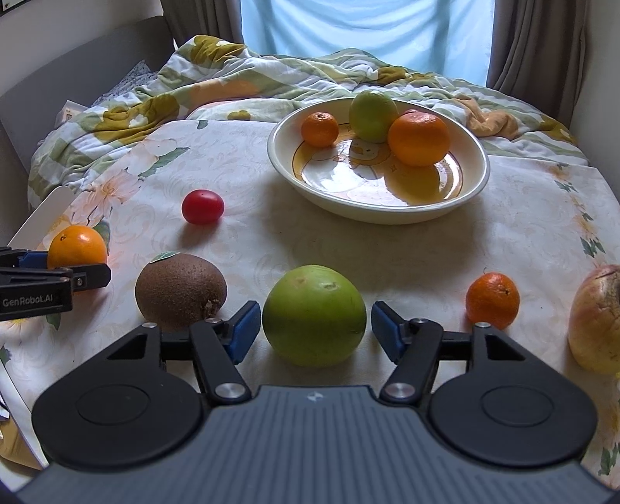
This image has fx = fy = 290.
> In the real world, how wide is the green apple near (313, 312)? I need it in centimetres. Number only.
4.4
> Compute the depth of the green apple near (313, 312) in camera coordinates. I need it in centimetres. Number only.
11.0
